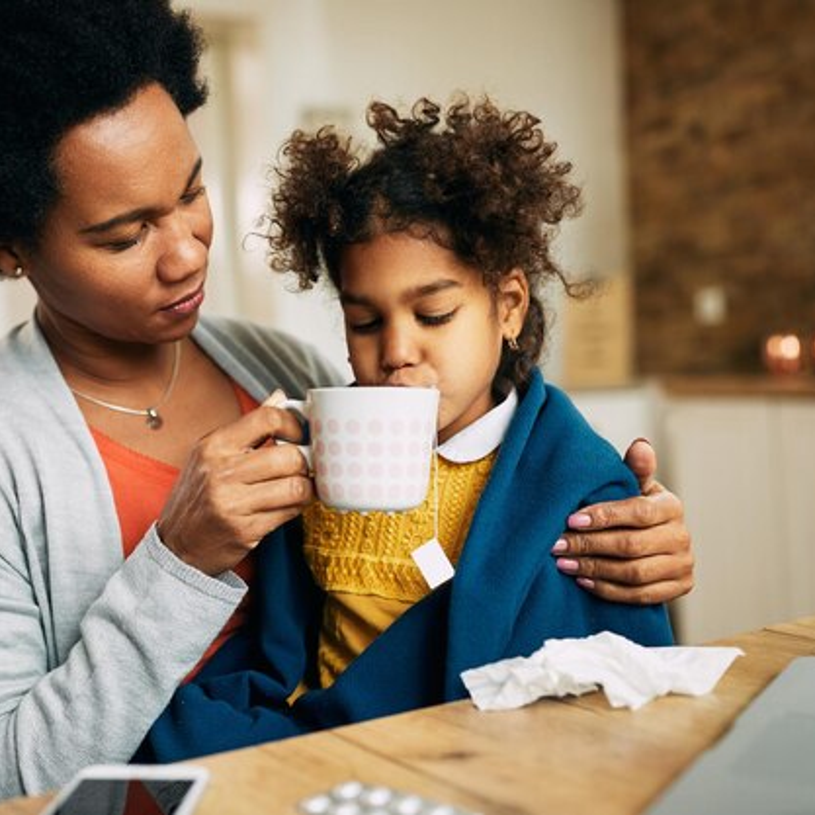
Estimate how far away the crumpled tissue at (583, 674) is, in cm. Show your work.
Edge pixels: (460, 674), (728, 670)
Physical span ≈ 19.3 cm
Span in the image = √((728 - 460)² + (674 - 670)²) = 268 px
Focal length ≈ 1070 px
Distance from the camera = focal length · physical span / span in the image = 1070 · 19.3 / 268 = 77.1 cm
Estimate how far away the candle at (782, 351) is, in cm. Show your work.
Edge pixels: (782, 333), (782, 375)
Physical span ≈ 15.0 cm
Span in the image = 375 - 333 = 42 px
Distance from the camera = focal length · physical span / span in the image = 1070 · 15.0 / 42 = 382.1 cm
